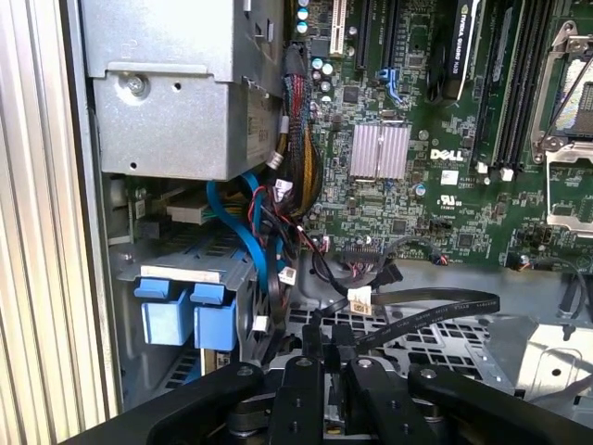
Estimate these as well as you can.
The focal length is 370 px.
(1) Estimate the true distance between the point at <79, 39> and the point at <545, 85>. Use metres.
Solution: 0.305 metres
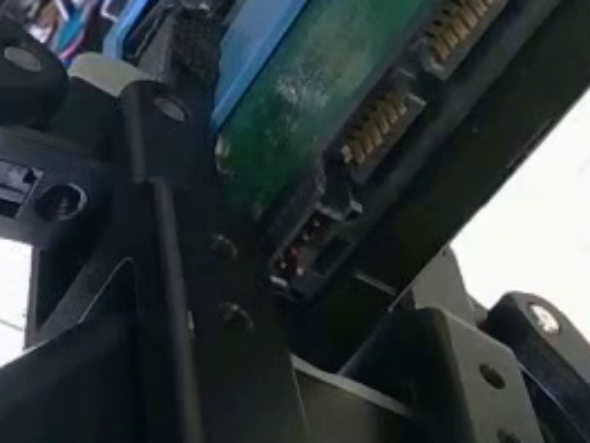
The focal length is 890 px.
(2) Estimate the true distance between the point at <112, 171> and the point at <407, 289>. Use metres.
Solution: 0.038 metres
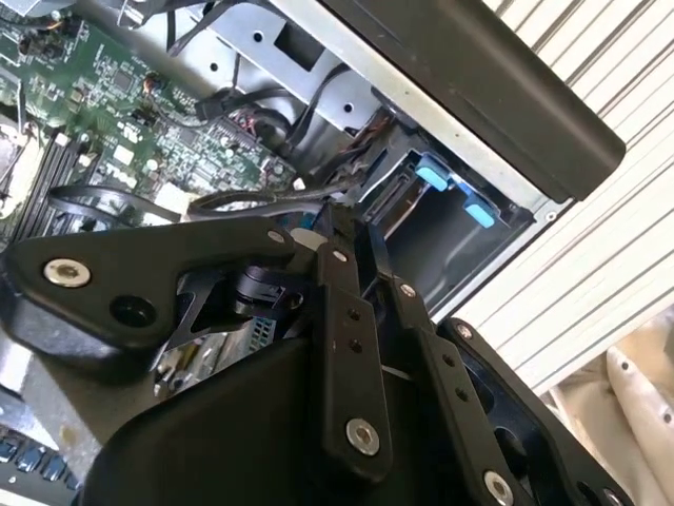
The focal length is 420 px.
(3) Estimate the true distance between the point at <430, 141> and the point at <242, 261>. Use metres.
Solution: 0.133 metres
